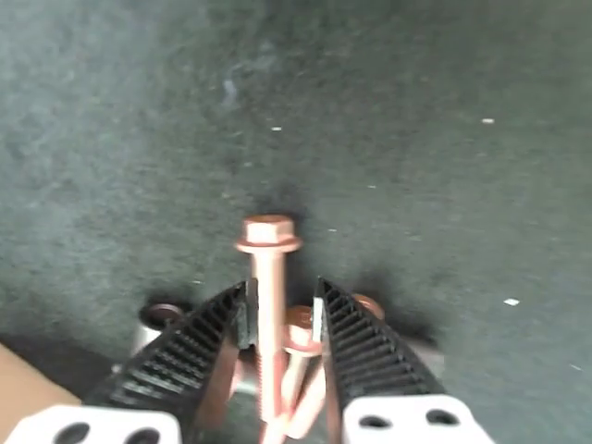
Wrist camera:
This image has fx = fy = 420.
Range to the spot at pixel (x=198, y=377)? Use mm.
Around 88mm
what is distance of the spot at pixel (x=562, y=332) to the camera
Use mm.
Around 176mm
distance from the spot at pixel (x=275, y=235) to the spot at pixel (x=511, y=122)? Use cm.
Around 8.2cm
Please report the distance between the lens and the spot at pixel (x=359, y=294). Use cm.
Around 15.9cm
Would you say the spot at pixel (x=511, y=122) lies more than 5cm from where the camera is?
Yes
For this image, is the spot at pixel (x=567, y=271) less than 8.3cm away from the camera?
No
